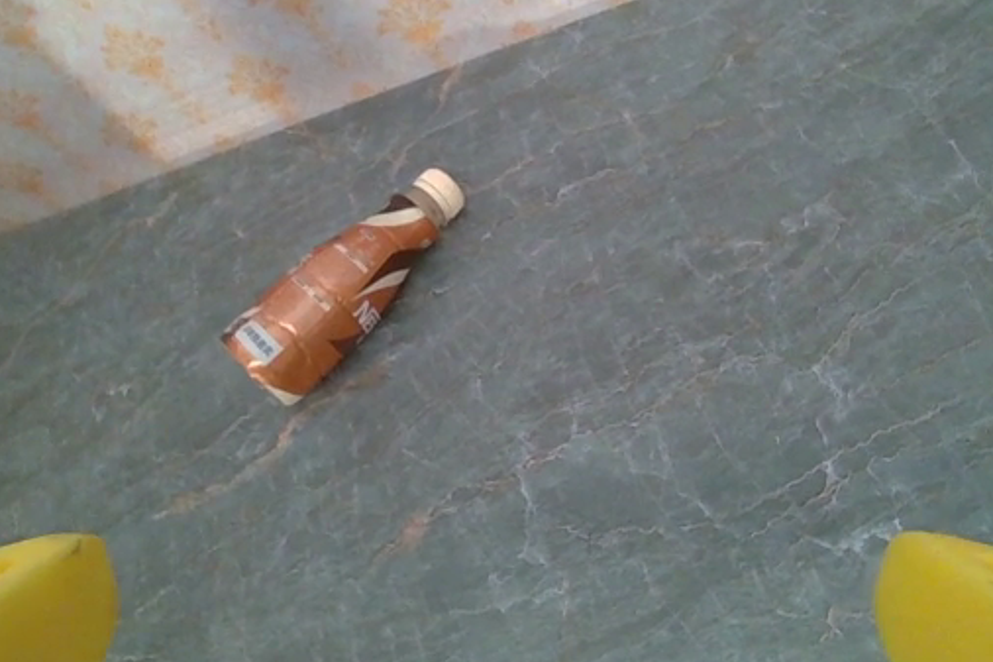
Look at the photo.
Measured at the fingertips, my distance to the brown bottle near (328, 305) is 34.4 cm.
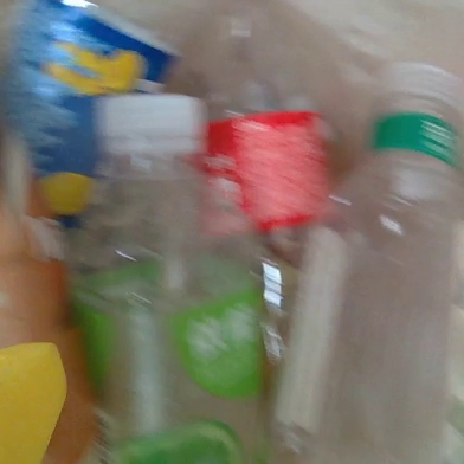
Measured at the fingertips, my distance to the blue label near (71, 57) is 12.4 cm.
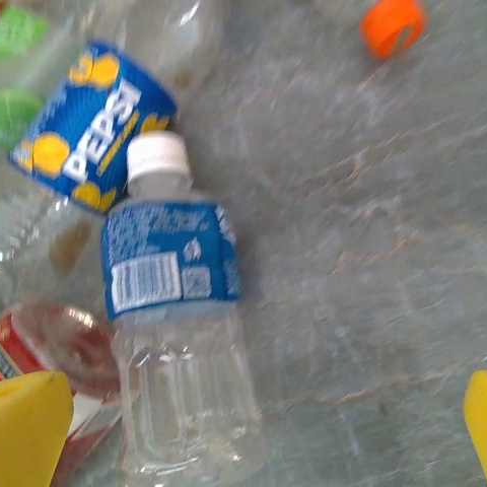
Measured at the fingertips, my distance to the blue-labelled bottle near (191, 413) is 10.2 cm.
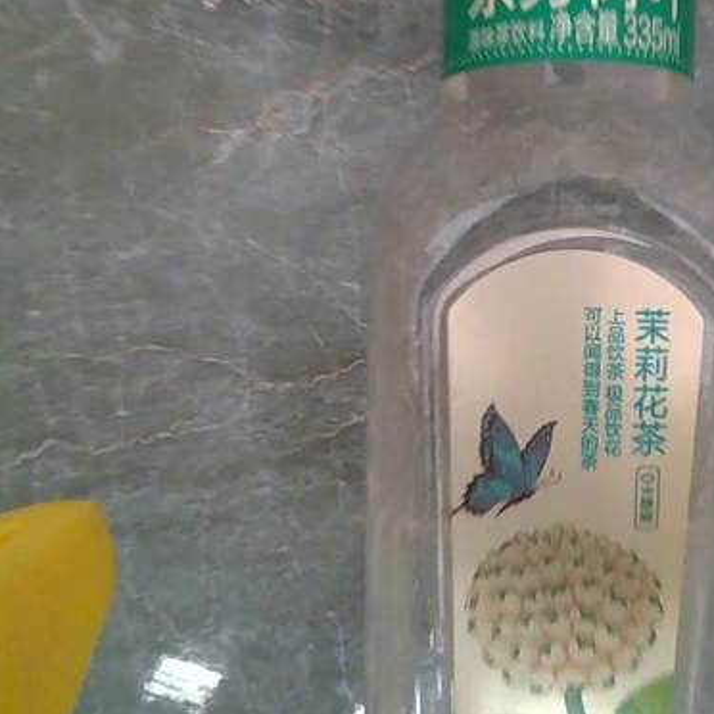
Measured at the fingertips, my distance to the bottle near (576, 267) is 3.7 cm.
